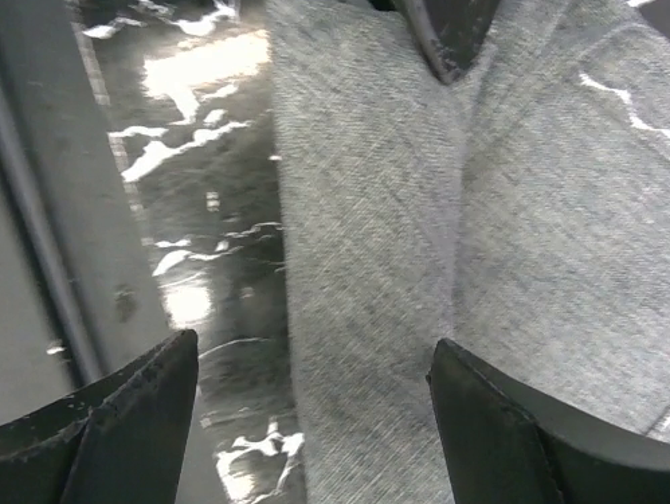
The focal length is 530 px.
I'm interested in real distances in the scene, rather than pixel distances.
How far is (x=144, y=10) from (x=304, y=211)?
0.283 ft

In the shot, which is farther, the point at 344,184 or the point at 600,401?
the point at 600,401

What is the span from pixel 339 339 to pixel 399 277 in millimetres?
29

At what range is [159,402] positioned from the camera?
0.368 feet

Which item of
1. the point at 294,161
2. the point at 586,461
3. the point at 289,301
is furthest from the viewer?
the point at 289,301

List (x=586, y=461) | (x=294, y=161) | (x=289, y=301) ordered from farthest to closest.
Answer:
(x=289, y=301)
(x=294, y=161)
(x=586, y=461)

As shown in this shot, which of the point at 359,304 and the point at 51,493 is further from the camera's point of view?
the point at 359,304

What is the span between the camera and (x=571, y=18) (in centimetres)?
18.1

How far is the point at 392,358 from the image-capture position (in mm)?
176

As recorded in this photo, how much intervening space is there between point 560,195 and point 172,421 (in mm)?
151

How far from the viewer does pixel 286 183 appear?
0.168 m

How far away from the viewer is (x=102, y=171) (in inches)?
7.14

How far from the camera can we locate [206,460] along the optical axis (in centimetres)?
19.7

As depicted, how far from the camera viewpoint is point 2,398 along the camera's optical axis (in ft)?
0.612

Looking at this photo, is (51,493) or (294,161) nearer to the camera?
(51,493)

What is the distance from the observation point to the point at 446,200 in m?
0.172

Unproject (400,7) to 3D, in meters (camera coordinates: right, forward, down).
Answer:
(0.018, 0.149, -0.067)

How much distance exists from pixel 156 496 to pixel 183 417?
0.025 m

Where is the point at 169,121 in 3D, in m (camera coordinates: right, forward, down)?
(-0.057, 0.181, -0.045)

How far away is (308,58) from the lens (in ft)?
0.518

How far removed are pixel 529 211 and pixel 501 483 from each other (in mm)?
121

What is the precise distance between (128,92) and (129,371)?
0.107m

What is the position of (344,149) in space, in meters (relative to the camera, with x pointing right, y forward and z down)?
(0.003, 0.163, -0.031)
